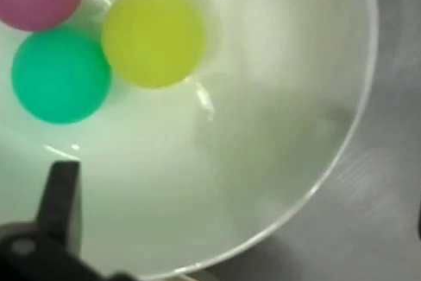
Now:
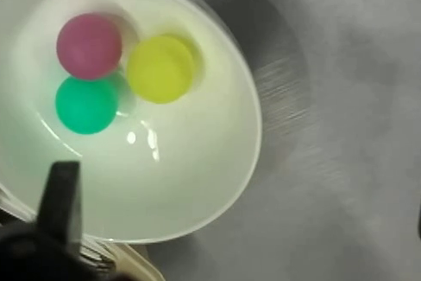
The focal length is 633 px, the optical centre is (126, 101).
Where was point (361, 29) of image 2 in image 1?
out of view
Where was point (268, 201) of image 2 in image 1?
[374, 148]
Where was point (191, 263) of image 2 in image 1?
out of view
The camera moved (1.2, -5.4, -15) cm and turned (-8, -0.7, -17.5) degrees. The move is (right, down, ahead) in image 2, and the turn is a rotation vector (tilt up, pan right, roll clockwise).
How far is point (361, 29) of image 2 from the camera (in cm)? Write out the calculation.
Match in image 1: out of view, so can't triangulate
Depth ≈ 36.4 cm
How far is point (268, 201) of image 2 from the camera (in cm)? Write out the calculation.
Match in image 1: (374, 148)
Lens distortion: small
With the camera's turn undone = (374, 148) rotated by (8, 0.7, 17.5) degrees = (368, 134)
Parallax in x = 368 - 268 = 100 px
Pixels from centre = 368 - 126 = 242 px
Depth = (focal length · move right - pixels from centre · move ahead) / parallax = (633 · 1.2 - 242 · (-15)) / 100 = (759.6 - (-3630)) / 100 = 4389.6 / 100 = 43.9 cm
